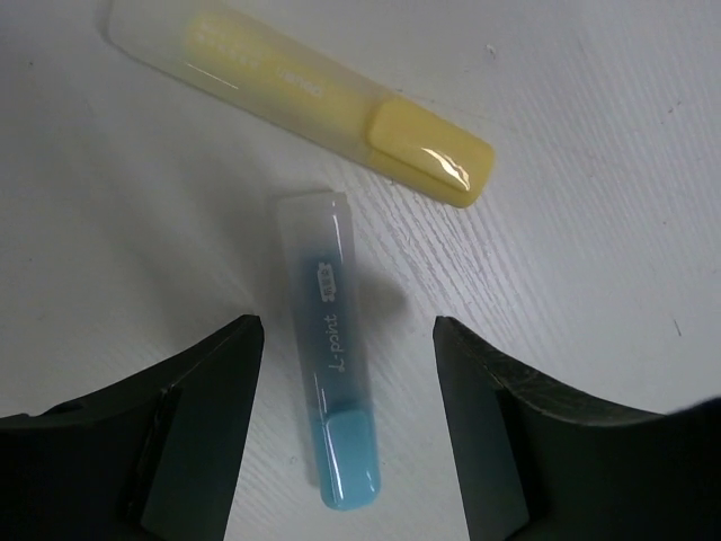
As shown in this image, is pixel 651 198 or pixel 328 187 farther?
pixel 651 198

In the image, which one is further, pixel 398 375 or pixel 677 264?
pixel 677 264

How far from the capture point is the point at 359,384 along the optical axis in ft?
0.50

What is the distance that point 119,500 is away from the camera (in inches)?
2.58

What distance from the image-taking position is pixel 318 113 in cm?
12.9

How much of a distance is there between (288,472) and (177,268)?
88 mm

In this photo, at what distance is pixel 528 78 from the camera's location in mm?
154

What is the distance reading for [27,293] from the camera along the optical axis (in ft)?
0.43

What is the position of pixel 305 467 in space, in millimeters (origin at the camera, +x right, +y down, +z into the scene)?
(-22, 73, 169)

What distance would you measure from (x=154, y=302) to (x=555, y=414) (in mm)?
122

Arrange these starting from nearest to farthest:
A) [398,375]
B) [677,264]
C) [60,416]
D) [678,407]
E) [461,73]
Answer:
[60,416] → [461,73] → [398,375] → [677,264] → [678,407]

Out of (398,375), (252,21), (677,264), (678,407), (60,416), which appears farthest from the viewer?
(678,407)

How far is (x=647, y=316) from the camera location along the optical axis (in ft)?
0.63

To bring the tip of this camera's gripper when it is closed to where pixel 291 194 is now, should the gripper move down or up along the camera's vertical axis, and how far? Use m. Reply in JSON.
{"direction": "up", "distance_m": 0.043}

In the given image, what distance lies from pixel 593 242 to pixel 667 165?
0.144 ft

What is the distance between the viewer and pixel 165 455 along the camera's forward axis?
0.08 meters

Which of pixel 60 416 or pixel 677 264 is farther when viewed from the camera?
pixel 677 264

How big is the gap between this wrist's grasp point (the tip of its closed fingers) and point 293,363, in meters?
0.03

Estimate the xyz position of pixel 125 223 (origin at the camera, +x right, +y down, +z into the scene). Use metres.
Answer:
(-0.072, -0.016, 0.133)

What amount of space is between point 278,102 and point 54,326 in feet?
0.32

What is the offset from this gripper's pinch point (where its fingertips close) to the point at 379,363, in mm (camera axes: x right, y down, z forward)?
(12, 16, 16)

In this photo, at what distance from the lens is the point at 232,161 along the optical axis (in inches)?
5.36

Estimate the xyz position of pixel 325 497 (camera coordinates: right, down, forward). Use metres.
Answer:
(-0.014, 0.081, 0.161)

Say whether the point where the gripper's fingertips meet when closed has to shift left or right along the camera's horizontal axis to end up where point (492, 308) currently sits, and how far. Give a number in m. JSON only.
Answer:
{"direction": "right", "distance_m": 0.056}

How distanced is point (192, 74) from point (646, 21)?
16.0cm

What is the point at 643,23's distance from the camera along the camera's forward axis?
0.523ft

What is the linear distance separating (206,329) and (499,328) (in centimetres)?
11.0
